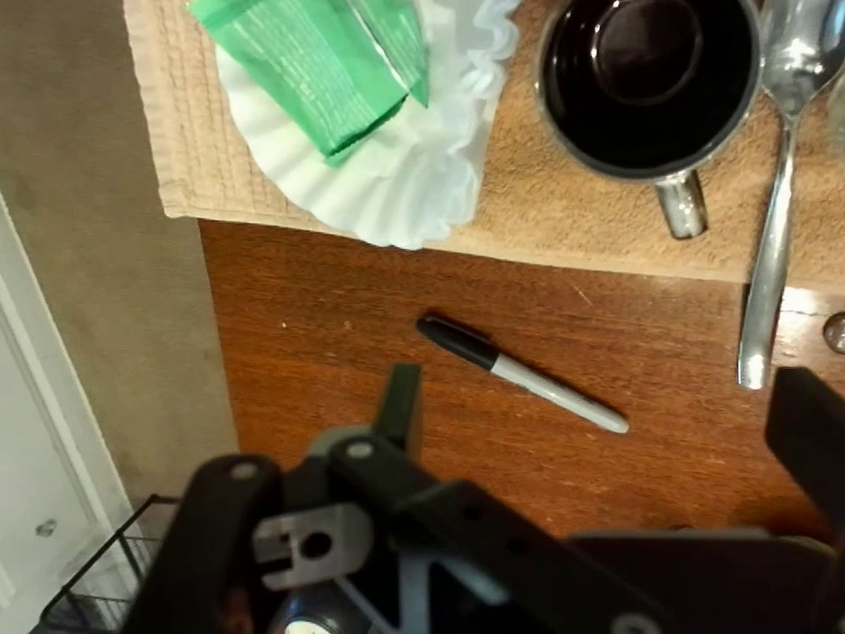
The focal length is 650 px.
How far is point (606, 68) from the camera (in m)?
0.29
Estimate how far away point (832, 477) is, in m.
0.13
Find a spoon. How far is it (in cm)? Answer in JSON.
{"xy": [807, 27], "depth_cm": 24.9}
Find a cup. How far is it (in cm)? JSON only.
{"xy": [651, 62], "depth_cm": 28.4}
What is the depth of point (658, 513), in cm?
40.3
